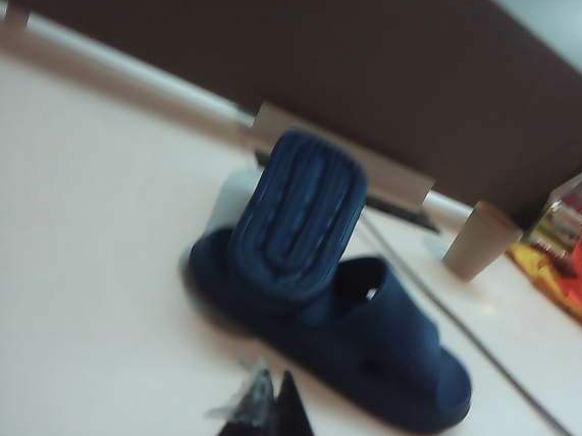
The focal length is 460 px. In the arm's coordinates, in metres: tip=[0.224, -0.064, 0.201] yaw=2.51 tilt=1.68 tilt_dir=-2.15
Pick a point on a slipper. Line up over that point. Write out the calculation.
Slipper: at (345, 319)
Going straight down, the gripper lands: below the picture
Error right in the picture ≈ 0.097 m
Error up in the picture ≈ 0.237 m
Picture right, in the arm's axes = (cos(yaw), sin(yaw)) = (cos(2.51), sin(2.51)) = (-0.807, 0.590)
Picture up, in the arm's axes = (-sin(yaw), cos(yaw)) = (-0.590, -0.807)
Move = error right × picture right + error up × picture up = 0.097 × (-0.807, 0.590) + 0.237 × (-0.590, -0.807) = (-0.218, -0.134) m
New position = tip + move = (0.224, -0.064) + (-0.218, -0.134) = (0.006, -0.198) m
Length of the move = √((-0.218)² + (-0.134)²) = 0.256 m
Already lined up (within 0.02 m)? 0.256 ≥ 0.02, so no
